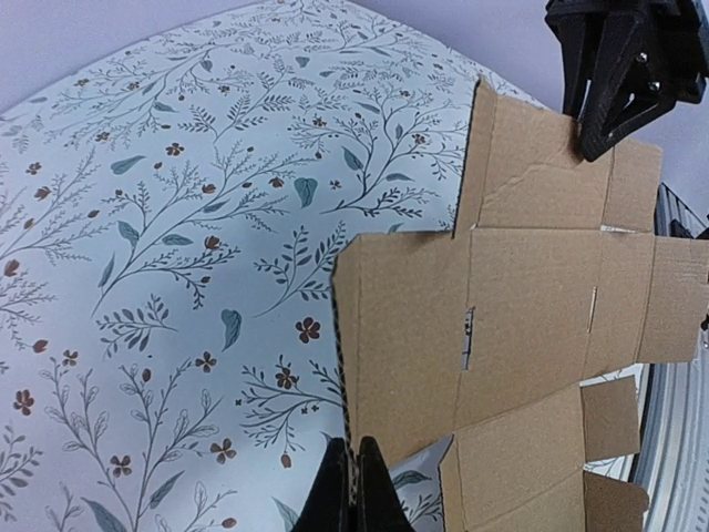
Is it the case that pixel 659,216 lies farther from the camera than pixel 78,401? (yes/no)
yes
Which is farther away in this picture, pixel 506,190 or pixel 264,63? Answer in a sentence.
I'd go with pixel 264,63.
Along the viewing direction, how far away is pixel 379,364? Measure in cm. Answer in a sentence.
It's 13.5 centimeters away.
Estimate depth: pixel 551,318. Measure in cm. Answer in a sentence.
I'd estimate 18.2 centimeters.
